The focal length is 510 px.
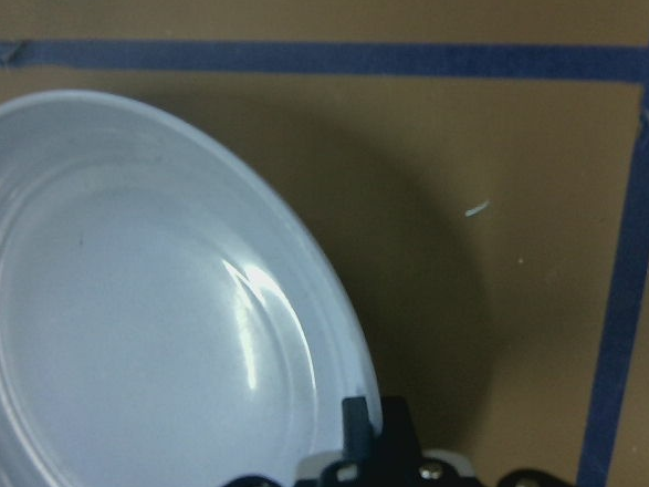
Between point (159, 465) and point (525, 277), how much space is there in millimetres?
152

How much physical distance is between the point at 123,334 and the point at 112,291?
0.055 ft

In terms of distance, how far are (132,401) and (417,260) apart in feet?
0.393

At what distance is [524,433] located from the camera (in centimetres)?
17.6

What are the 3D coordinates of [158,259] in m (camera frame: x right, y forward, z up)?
(-0.059, 0.183, -0.006)

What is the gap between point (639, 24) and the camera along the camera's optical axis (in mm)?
145

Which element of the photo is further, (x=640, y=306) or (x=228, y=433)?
(x=228, y=433)

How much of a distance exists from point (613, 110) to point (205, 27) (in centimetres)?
13.2

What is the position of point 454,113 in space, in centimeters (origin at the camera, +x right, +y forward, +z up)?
(4.1, 16.1, 4.1)

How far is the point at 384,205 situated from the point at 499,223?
3.7 cm

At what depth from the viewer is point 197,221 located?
0.177 metres

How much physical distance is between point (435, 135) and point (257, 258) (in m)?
0.071

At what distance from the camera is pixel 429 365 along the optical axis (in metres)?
0.178

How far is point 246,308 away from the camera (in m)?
0.179

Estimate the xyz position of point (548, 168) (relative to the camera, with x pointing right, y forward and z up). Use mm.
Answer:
(70, 158, 23)

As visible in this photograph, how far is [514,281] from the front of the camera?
16.7 cm

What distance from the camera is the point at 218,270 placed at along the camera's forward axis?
0.588 ft

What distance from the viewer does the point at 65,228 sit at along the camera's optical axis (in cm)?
18.8

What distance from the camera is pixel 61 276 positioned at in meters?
0.193

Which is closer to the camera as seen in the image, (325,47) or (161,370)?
(325,47)

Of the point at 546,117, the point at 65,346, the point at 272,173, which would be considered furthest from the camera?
the point at 65,346

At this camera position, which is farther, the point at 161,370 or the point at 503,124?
the point at 161,370

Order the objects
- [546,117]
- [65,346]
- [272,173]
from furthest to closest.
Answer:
1. [65,346]
2. [272,173]
3. [546,117]
